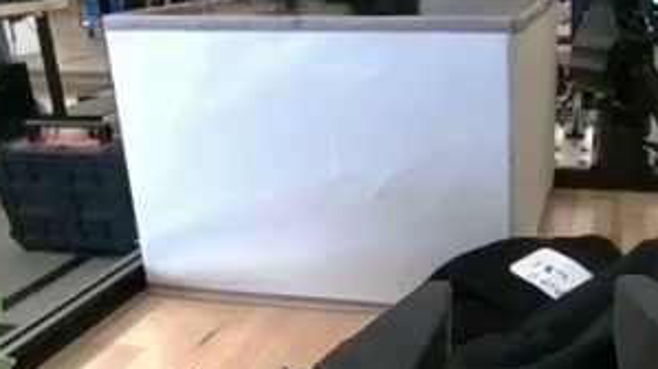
The spot at (322, 236) is how far from the camera (m)? Reply in plain English. Answer: Around 0.529 m.
So which is further, the spot at (346, 359) or the spot at (588, 86)? Reply in plain English. Answer: the spot at (588, 86)
Checking: how far is the spot at (399, 117) from my camera right now (m)? Reply in plain English. Answer: Looks like 0.471 m.
